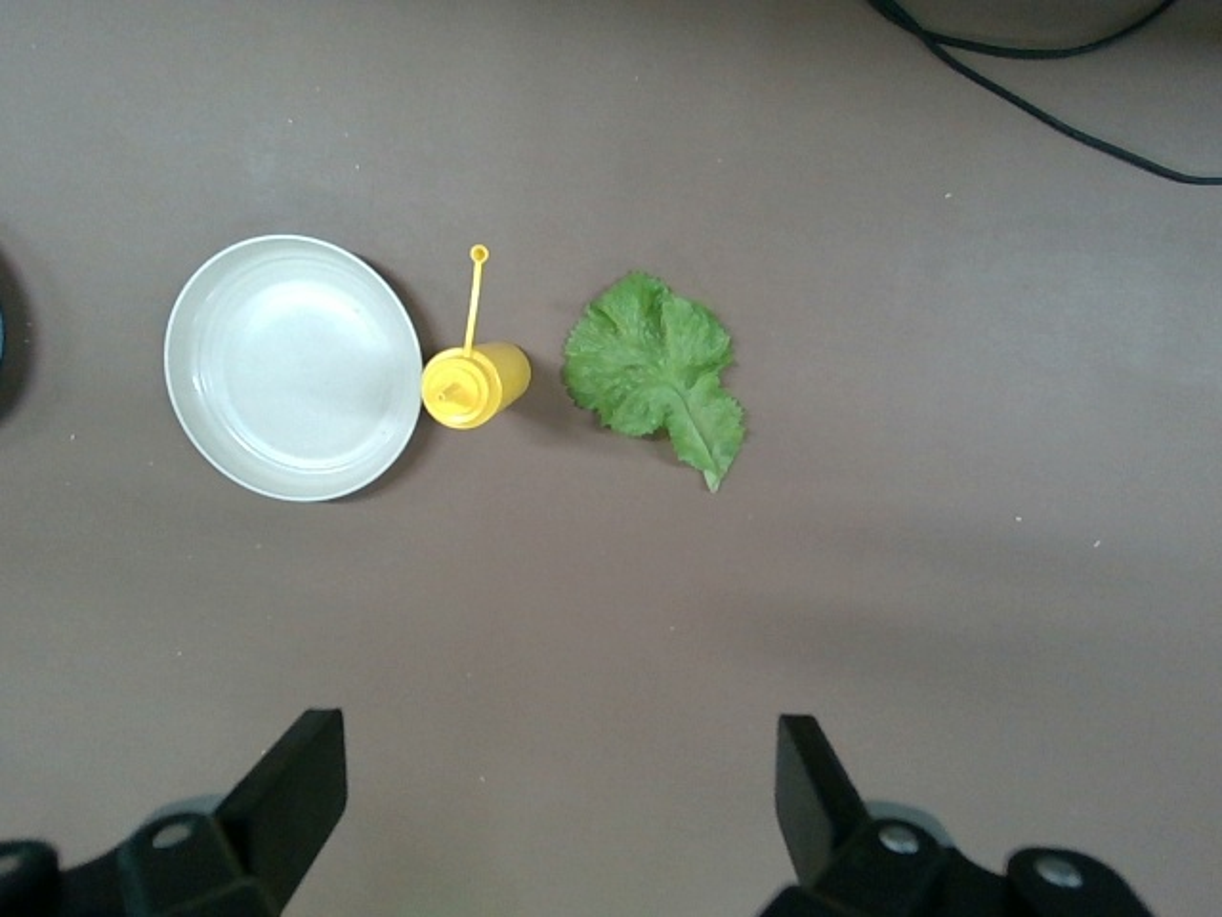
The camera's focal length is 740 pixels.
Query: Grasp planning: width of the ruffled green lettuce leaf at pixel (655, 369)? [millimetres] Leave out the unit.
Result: 145
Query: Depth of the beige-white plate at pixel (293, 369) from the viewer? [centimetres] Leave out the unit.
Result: 56.8
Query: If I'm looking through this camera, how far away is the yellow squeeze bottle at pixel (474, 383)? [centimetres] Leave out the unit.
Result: 41.7
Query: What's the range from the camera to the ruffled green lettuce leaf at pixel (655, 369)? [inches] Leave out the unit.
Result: 21.7
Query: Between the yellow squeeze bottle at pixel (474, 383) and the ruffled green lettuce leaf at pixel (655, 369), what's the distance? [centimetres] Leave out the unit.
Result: 17.4
